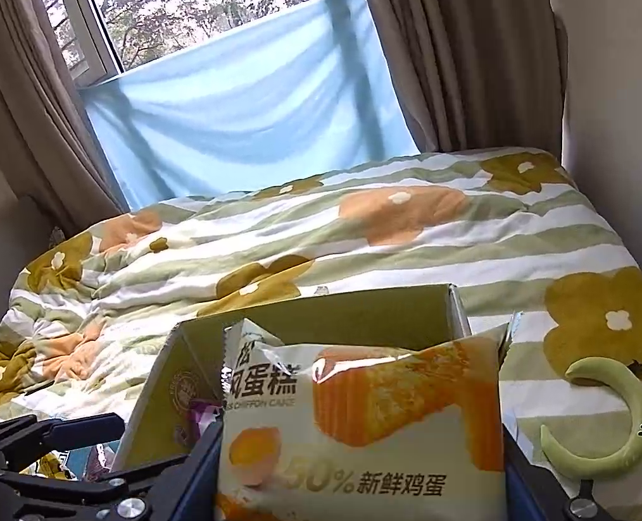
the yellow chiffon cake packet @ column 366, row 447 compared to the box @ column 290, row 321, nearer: the yellow chiffon cake packet
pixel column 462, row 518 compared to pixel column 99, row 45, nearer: pixel column 462, row 518
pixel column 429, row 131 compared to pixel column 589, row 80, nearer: pixel column 589, row 80
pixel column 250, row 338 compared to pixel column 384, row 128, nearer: pixel column 250, row 338
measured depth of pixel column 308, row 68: 1200 millimeters
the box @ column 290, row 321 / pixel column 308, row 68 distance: 1136 millimeters
